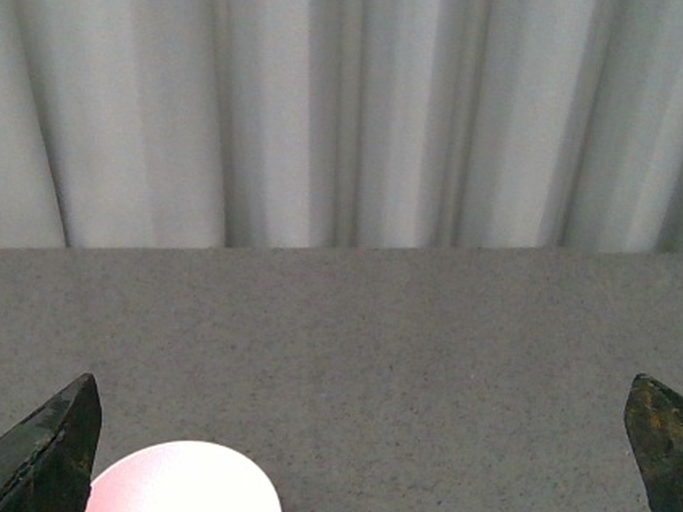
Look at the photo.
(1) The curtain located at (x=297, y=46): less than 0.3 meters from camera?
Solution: No.
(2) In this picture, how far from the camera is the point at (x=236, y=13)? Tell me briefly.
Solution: The camera is 0.590 meters from the point at (x=236, y=13).
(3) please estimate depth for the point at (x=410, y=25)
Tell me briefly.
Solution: It's 0.608 meters away.
